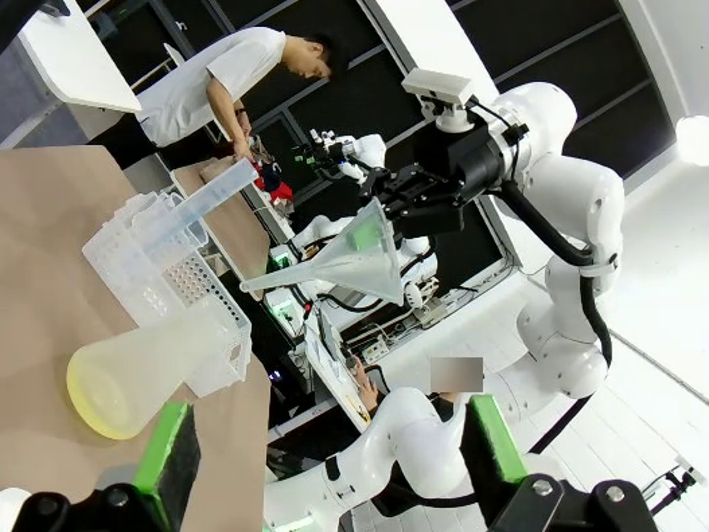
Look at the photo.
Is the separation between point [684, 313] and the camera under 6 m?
Yes.
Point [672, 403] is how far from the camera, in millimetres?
Looks like 2439 mm.
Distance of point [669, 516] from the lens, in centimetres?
That's 183.0 cm.
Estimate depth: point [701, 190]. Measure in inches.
About 159.7 in.
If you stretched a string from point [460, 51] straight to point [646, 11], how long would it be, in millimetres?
That's roughly 2433 mm.
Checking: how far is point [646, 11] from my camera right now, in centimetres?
417.4 cm, roughly.
